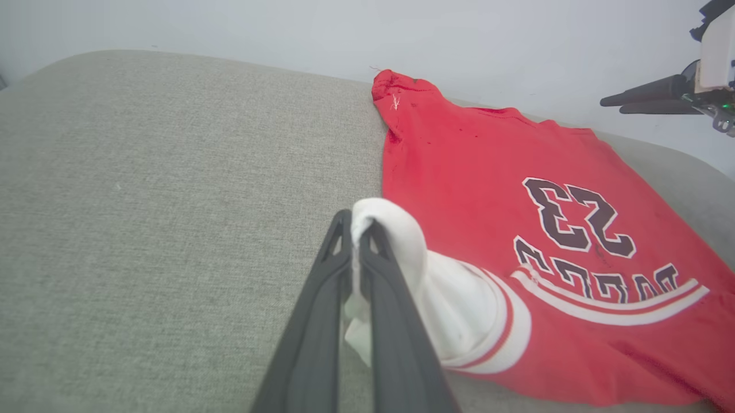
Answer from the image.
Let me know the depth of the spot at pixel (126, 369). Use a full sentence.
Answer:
The spot at pixel (126, 369) has a depth from the camera of 4.8 inches.
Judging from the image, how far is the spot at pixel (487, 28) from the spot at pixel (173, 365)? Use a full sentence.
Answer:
The 3D distance between the spot at pixel (487, 28) and the spot at pixel (173, 365) comes to 23.7 inches.
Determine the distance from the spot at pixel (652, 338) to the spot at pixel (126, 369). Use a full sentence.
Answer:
The actual distance between the spot at pixel (652, 338) and the spot at pixel (126, 369) is close to 11.8 inches.
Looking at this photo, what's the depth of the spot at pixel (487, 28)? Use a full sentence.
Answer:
The photo places the spot at pixel (487, 28) at a depth of 19.2 inches.
